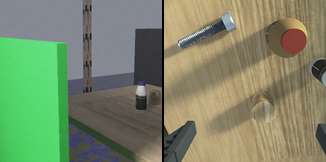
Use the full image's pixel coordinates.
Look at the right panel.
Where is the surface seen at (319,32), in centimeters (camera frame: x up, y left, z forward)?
(10.0, -15.3, 30.1)

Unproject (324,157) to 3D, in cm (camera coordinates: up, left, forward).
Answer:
(-21.7, -22.5, 41.1)

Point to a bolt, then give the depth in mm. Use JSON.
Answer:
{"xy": [210, 30], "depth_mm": 295}

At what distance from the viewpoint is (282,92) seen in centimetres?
35.4

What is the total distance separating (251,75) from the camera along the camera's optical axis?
34.6 cm

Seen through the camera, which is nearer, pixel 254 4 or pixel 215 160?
pixel 254 4

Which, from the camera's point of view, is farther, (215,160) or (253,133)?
(215,160)

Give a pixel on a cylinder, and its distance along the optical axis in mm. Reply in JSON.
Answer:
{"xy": [263, 107], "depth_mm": 308}

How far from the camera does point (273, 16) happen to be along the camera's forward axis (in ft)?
0.981

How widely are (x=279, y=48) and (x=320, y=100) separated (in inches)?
8.60

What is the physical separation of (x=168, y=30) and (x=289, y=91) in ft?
0.996

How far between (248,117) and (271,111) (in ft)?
0.312

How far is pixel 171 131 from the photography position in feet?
1.390

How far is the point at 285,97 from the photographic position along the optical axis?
1.174 ft

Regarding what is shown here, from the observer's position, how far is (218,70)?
13.77 inches

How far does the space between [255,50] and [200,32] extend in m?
0.117

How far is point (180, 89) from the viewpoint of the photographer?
1.236ft

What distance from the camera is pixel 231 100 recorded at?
37.4cm

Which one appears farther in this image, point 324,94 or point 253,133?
point 253,133

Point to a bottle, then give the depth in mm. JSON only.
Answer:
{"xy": [288, 38], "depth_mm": 178}
